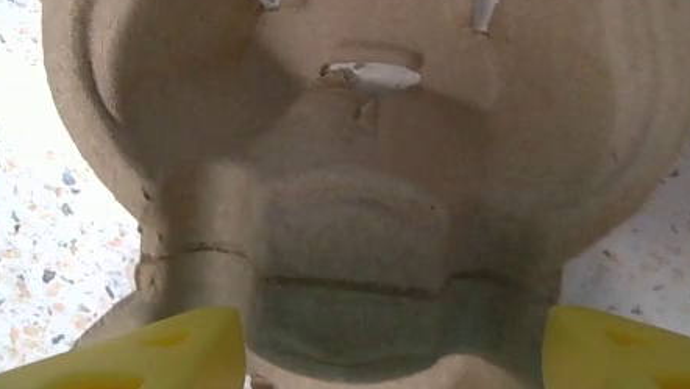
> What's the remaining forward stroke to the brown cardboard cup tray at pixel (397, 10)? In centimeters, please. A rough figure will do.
about 6 centimeters
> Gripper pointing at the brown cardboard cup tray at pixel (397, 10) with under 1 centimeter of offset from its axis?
no
